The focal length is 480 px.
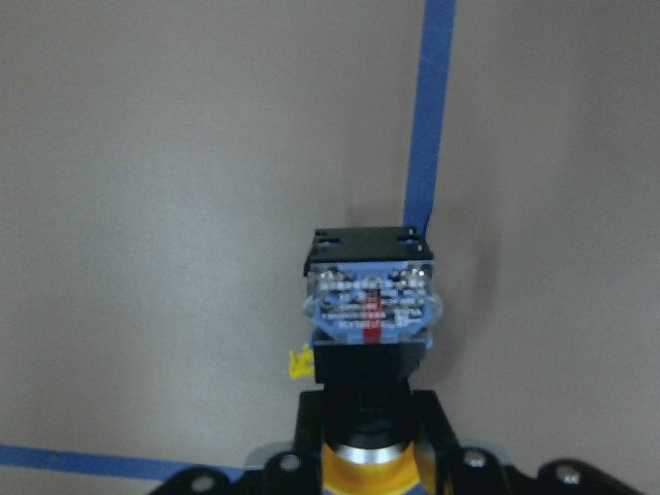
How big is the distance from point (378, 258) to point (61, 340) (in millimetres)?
141

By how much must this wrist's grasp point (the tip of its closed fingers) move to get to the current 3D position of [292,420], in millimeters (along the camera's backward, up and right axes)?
(-30, -10, -28)

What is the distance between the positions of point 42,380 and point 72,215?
0.071m

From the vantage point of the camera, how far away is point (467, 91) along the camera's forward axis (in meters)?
0.160

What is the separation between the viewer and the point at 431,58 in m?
0.159

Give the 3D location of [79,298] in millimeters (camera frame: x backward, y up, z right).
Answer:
(-185, -19, -97)

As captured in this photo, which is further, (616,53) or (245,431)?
(245,431)

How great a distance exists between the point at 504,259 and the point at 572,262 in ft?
0.078

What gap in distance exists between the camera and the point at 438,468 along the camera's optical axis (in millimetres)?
120

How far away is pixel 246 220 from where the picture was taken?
17.4cm

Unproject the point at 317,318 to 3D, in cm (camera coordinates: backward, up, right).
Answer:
(-12.1, -1.7, -0.4)

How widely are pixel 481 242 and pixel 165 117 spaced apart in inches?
4.73

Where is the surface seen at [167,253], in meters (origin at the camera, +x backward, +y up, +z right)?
(-0.179, -0.001, -0.061)

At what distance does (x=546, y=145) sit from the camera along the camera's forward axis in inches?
6.39

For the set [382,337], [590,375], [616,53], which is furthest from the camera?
[590,375]

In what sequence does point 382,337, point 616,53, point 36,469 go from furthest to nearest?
1. point 36,469
2. point 616,53
3. point 382,337

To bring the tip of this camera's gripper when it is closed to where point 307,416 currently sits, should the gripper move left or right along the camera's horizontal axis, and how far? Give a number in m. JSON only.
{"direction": "left", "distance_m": 0.019}

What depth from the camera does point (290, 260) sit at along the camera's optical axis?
0.578 feet

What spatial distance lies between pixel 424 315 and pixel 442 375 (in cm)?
7.1

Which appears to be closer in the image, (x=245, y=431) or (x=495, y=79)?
(x=495, y=79)

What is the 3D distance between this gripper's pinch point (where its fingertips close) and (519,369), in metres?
0.063

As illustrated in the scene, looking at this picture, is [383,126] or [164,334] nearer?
[383,126]

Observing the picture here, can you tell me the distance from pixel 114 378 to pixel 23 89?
0.372 feet

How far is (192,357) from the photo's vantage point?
187mm

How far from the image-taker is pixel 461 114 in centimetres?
16.2

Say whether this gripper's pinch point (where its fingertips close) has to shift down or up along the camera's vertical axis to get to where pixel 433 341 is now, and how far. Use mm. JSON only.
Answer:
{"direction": "up", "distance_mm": 23}

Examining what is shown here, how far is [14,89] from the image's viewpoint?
169 mm
